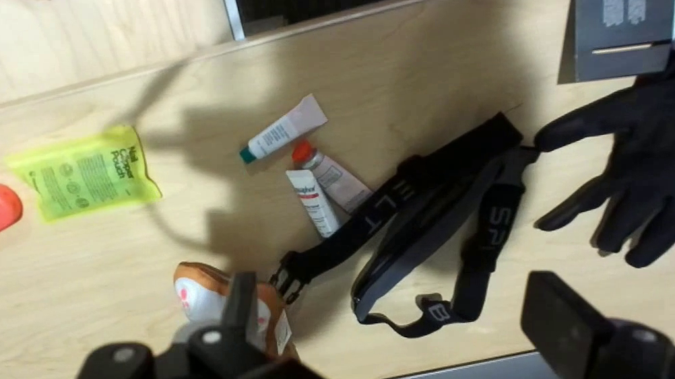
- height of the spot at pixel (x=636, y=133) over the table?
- roughly 1.8 cm
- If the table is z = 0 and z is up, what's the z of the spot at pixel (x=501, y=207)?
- roughly 1.5 cm
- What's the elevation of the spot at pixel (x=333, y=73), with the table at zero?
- roughly 0.0 cm
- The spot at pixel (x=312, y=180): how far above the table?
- roughly 2.0 cm
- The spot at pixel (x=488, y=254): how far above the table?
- roughly 1.7 cm
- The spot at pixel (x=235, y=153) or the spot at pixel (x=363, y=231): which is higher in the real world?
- the spot at pixel (x=363, y=231)
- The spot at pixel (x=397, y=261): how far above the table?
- roughly 2.2 cm
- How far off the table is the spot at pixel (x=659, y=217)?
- roughly 3.7 cm
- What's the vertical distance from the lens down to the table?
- roughly 36.1 cm
